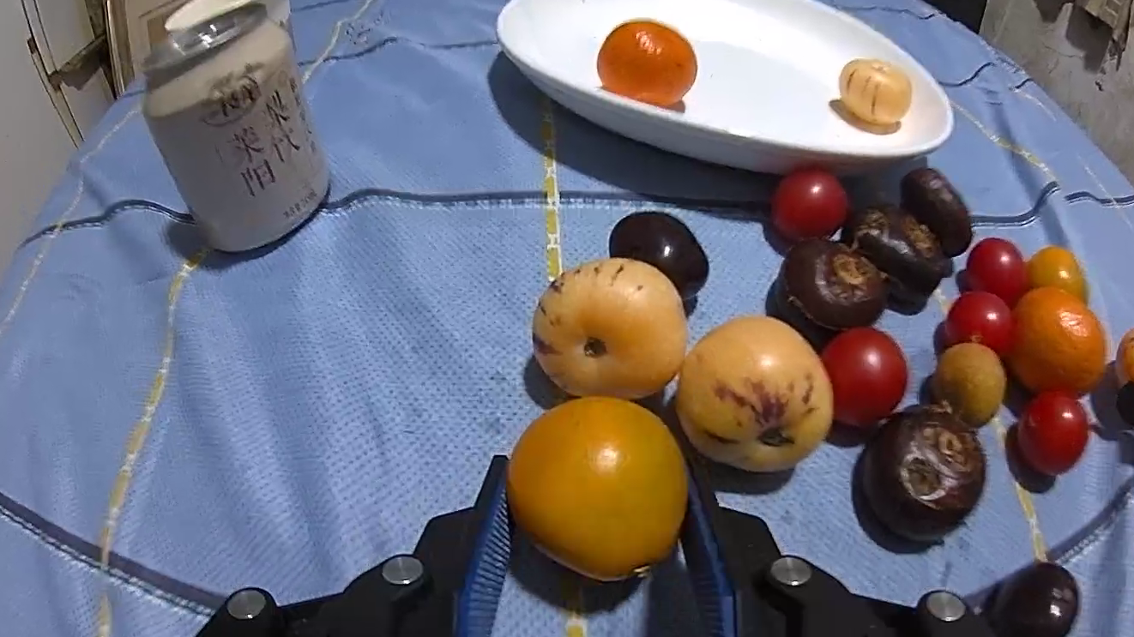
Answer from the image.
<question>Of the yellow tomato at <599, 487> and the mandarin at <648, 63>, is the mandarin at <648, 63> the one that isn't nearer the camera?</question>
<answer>Yes.</answer>
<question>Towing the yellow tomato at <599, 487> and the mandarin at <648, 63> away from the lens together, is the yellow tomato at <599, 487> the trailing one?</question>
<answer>Yes.</answer>
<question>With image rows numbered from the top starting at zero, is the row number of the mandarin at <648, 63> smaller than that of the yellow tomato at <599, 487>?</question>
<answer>Yes.</answer>
